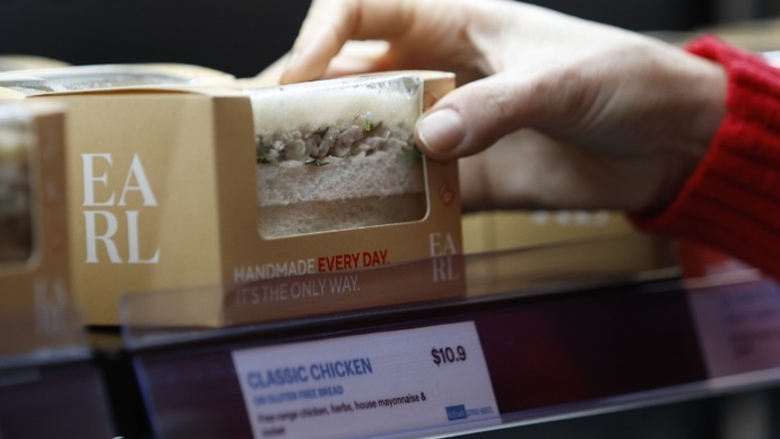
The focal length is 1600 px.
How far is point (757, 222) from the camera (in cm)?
91.0
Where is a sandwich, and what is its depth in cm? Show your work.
Location: (337, 155)
Edges: (258, 182), (418, 114)
Size in pixels = sqrt((418 - 258)^2 + (182 - 114)^2) = 174 px
Real size: about 8.1 cm
Depth = focal length * real size / size in pixels = 1600 * 8.1 / 174 = 74.5 cm
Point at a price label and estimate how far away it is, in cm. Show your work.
Location: (366, 388)
Edges: (247, 402), (488, 377)
Size in pixels = sqrt((488 - 247)^2 + (402 - 377)^2) = 242 px
Real size: about 10.3 cm
Depth = focal length * real size / size in pixels = 1600 * 10.3 / 242 = 68.1 cm
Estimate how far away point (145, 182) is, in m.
0.719
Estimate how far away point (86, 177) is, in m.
0.726
